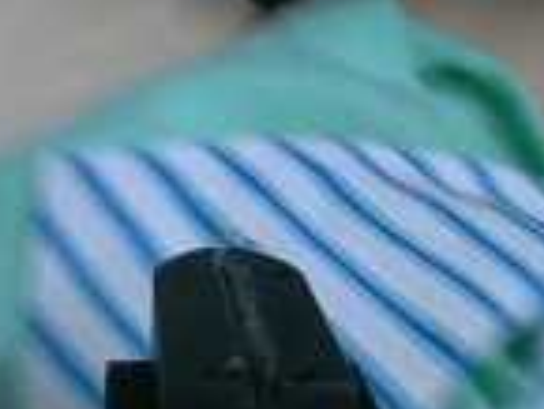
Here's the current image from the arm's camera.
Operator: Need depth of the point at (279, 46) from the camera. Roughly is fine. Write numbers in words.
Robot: Nine inches
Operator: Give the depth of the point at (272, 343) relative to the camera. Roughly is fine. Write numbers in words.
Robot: Three inches
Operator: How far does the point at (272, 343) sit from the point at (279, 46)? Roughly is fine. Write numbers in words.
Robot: Six inches
